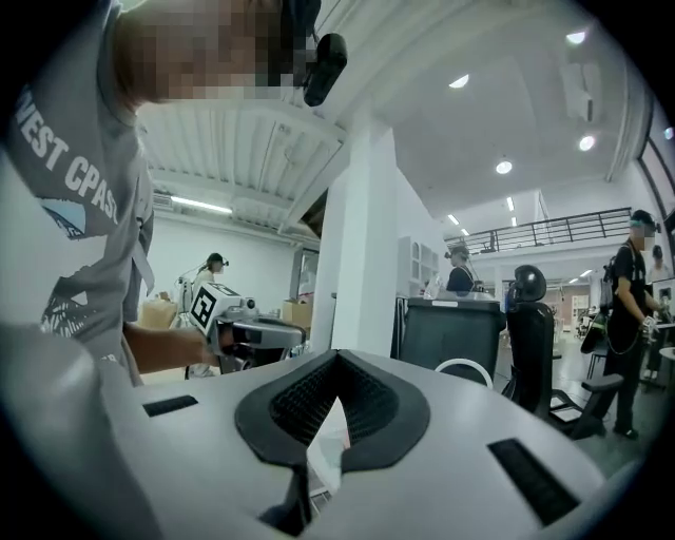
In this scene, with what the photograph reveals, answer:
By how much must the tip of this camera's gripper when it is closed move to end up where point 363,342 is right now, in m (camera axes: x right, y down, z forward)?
(0.120, 0.265, 0.571)

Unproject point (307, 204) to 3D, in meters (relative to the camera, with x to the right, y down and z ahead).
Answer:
(-0.475, -1.043, 2.330)

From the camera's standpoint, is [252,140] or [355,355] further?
[252,140]

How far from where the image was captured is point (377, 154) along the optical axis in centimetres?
83.8

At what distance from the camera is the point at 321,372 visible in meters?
0.087

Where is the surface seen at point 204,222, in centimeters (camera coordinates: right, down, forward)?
(-293.7, -108.8, 280.7)

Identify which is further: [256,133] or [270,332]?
[256,133]

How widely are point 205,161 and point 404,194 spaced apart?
128.54 inches

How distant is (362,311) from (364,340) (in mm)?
133

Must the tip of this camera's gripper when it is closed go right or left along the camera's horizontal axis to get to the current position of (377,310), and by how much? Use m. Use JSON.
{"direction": "right", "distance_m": 0.190}

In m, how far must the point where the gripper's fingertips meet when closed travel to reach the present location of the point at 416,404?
0.069

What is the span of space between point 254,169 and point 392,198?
2077 mm

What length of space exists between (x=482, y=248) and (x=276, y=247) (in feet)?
21.482

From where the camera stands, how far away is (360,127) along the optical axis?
37.84 inches

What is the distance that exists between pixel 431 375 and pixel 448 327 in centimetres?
87.1

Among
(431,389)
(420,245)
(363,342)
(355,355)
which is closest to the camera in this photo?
(431,389)

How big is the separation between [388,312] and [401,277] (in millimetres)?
1474

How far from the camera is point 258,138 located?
1378 millimetres

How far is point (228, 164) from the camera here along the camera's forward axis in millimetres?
1737

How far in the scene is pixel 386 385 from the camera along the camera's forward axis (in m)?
0.064

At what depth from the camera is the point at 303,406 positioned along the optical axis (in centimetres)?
7.1

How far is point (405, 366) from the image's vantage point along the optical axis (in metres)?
0.080

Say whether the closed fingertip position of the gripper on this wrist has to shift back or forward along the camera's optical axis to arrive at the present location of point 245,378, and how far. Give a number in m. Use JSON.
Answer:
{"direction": "back", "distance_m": 0.044}

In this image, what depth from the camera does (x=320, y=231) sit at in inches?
127.50

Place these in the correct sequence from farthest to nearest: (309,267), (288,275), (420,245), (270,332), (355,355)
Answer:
(288,275) → (309,267) → (420,245) → (270,332) → (355,355)

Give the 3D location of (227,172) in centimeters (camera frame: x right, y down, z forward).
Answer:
(-167.8, -150.2, 189.7)
